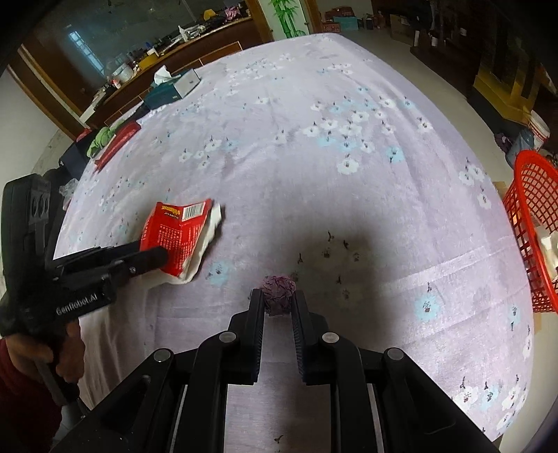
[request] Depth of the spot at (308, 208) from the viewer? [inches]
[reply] 7.1
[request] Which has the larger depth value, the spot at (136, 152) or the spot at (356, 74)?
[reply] spot at (136, 152)
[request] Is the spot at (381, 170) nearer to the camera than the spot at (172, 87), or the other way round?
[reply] spot at (381, 170)
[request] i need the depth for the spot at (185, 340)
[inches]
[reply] 6.5
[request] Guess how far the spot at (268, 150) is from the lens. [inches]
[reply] 8.8
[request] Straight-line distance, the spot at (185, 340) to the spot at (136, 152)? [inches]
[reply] 15.5
